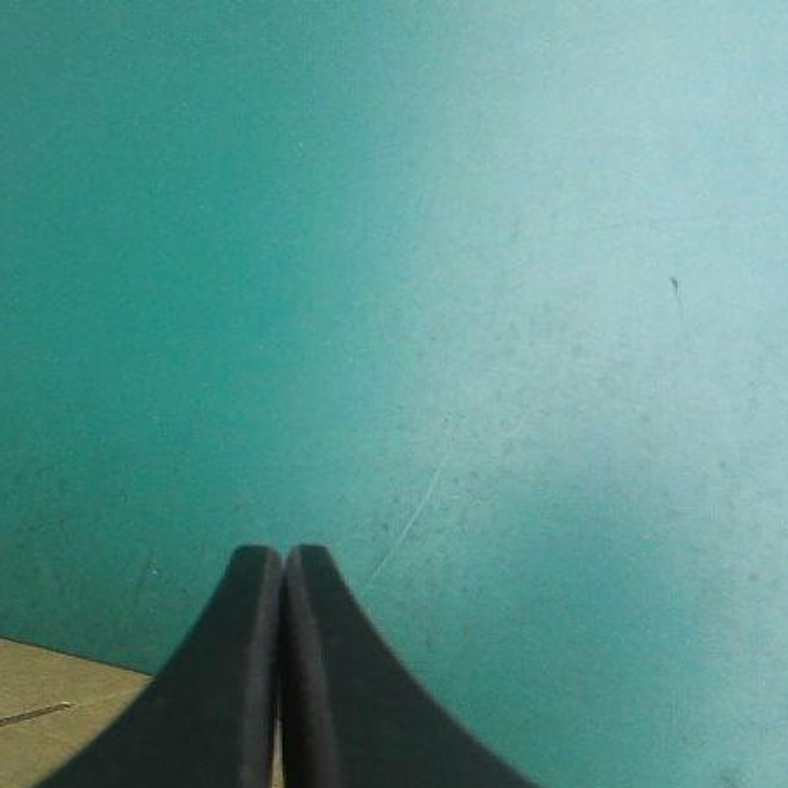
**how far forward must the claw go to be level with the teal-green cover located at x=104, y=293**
Depth-wise, along the approach, the teal-green cover lies in front of the fingers by 22.1 cm.

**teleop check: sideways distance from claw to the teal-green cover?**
The left/right gap between the gripper fingers and the teal-green cover measures 6.6 cm to the left.

